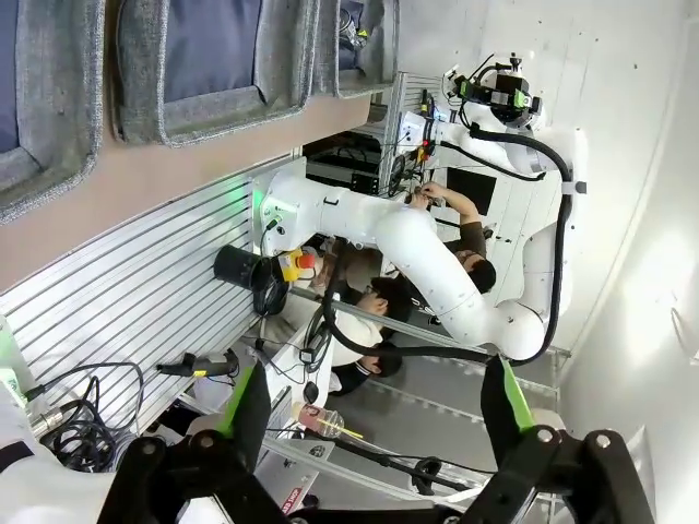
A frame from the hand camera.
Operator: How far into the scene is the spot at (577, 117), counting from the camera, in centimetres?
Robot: Approximately 283.9 centimetres.
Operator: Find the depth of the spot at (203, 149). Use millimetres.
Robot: 478 millimetres from the camera.
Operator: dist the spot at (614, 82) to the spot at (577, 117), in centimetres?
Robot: I get 48.7 centimetres.
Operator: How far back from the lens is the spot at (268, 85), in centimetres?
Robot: Looks like 52.6 centimetres.
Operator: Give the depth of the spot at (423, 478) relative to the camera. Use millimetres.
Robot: Maybe 1305 millimetres.
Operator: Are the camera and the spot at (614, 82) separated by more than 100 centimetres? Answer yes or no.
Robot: yes
